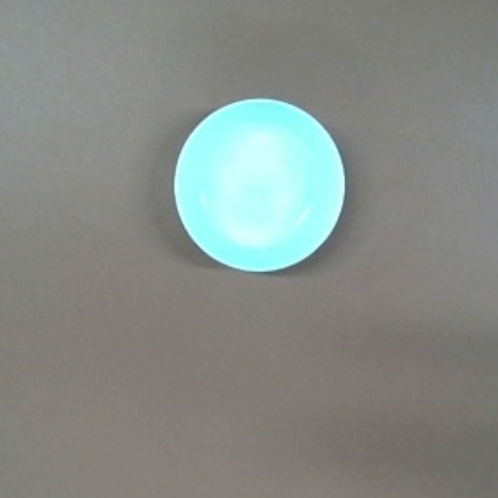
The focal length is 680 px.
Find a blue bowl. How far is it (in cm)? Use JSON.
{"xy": [260, 187], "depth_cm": 50.9}
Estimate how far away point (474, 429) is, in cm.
56.0
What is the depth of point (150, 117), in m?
0.504
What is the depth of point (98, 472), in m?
0.565
